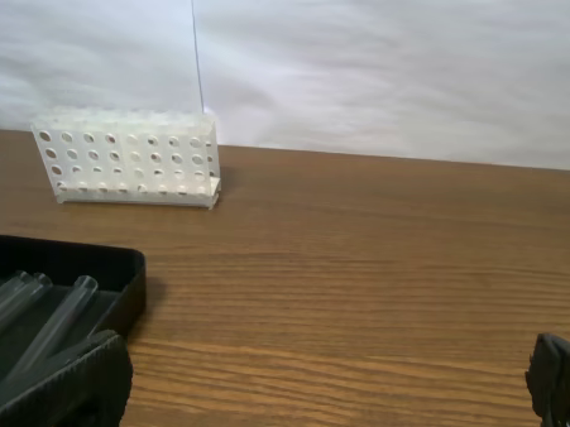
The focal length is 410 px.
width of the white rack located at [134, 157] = 0.099 m
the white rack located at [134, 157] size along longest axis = 0.185 m
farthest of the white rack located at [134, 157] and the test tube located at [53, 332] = the white rack
